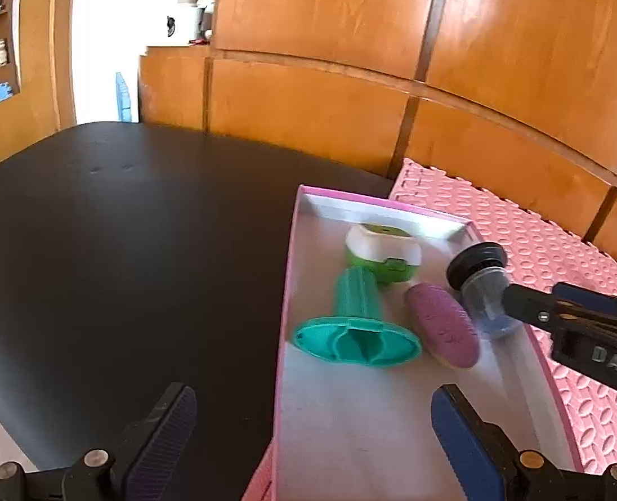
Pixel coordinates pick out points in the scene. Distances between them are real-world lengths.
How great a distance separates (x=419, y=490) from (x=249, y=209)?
33.8 cm

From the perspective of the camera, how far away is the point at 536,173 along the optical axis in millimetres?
472

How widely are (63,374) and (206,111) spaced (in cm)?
58.7

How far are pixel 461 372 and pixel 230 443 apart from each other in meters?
0.16

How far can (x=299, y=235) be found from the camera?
0.31 metres

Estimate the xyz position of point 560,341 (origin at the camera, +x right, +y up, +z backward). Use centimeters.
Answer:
(10.3, -3.4, -11.0)

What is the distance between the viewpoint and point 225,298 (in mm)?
276

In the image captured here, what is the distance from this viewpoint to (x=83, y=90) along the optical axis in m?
1.36

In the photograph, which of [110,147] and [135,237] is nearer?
[135,237]

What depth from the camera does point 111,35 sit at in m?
1.15

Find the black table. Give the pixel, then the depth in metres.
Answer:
(90, 236), 0.333 metres

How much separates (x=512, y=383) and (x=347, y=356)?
0.441 feet

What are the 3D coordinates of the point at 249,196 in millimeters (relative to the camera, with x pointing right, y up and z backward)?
(-74, 69, -431)

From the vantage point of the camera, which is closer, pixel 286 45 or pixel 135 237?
pixel 135 237

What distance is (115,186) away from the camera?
0.43 m

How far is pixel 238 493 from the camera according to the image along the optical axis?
145mm

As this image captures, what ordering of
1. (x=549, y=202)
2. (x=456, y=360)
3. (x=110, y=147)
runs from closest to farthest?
(x=456, y=360) → (x=549, y=202) → (x=110, y=147)

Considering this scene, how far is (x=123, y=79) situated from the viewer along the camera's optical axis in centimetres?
89.8
